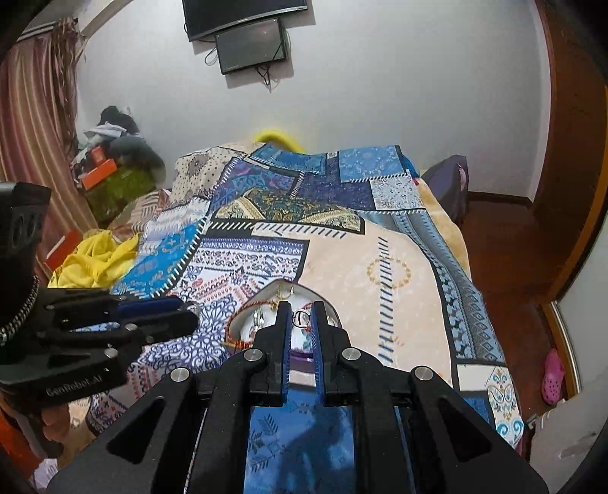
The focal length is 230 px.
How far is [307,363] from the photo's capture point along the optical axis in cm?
17.4

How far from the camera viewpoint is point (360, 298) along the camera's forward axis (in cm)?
23.7

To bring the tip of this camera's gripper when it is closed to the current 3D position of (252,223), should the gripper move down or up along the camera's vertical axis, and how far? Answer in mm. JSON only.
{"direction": "up", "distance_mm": 78}

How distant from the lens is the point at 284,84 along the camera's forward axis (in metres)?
1.102

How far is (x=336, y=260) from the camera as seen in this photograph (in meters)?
0.290

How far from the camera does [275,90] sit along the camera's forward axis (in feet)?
3.715

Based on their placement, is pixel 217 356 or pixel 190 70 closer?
pixel 217 356

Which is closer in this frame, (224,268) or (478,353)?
(478,353)

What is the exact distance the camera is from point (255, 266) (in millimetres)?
304

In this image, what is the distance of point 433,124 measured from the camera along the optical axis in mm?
1091

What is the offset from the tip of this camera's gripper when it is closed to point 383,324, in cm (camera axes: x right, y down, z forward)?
(8.2, 3.3, 7.5)

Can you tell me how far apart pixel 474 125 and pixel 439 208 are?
1172mm

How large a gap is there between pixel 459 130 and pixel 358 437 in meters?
1.651

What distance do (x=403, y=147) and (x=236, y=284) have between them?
54.35 inches

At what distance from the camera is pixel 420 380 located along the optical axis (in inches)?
2.37

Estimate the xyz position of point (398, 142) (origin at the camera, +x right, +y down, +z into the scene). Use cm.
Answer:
(62.1, -66.2, 122.3)

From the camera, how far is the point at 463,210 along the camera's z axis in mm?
1104

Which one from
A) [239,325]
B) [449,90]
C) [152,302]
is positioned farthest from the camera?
[449,90]

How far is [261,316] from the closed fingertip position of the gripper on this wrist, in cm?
9.6

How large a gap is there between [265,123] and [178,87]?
0.682 metres

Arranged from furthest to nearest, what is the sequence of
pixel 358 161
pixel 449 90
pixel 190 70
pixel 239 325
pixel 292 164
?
pixel 190 70
pixel 449 90
pixel 292 164
pixel 358 161
pixel 239 325

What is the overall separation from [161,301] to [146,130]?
1.841 meters

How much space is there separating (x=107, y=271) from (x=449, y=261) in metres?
0.746

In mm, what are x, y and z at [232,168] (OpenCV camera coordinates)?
(-174, -228, 606)

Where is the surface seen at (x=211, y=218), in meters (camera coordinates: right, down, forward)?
(-0.138, -0.054, 0.369)

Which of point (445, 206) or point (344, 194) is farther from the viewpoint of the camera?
point (445, 206)

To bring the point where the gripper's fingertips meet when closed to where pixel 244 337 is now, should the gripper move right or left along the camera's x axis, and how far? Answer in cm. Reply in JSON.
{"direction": "left", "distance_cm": 4.6}
